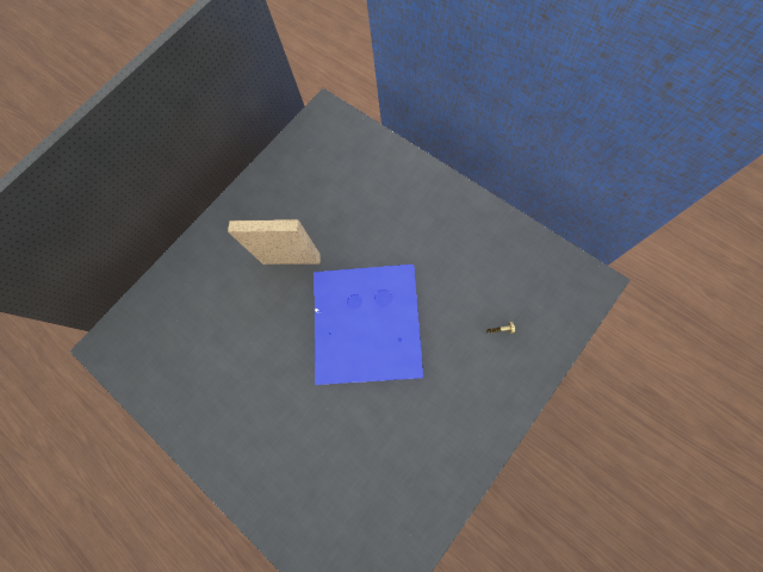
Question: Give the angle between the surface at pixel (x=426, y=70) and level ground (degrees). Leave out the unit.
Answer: 90

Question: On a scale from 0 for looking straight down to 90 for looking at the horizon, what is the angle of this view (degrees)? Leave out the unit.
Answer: 17

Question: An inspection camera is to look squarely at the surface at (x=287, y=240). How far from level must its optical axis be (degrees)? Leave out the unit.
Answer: 0

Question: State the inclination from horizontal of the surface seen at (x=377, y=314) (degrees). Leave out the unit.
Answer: 0

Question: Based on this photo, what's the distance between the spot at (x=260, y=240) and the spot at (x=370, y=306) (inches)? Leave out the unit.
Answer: 8

